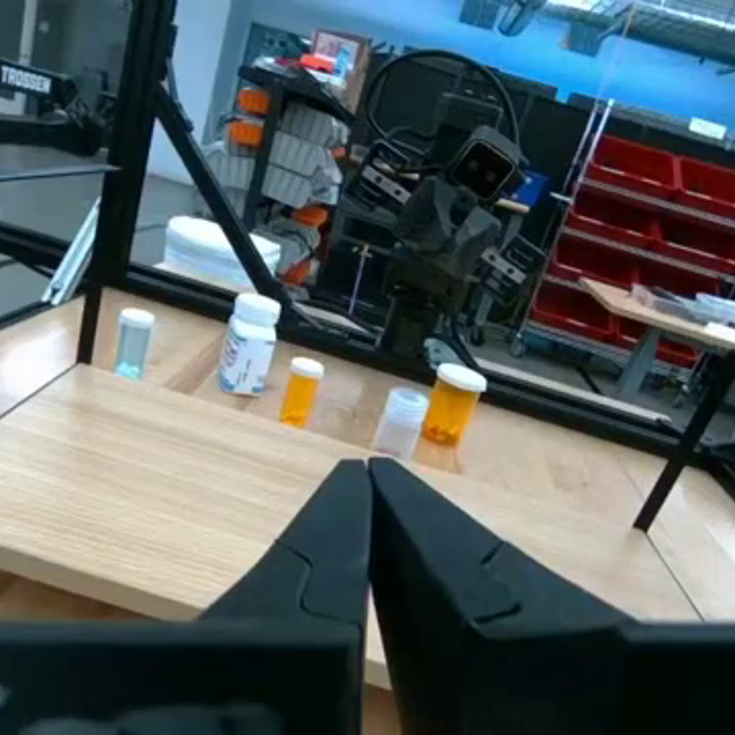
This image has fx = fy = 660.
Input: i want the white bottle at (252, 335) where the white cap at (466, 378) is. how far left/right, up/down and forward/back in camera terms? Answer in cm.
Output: right by 19.2 / down by 3.7 / forward by 2.1
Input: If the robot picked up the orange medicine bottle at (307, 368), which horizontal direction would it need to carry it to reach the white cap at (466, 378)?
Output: right
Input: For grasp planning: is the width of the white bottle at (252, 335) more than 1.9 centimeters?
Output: yes
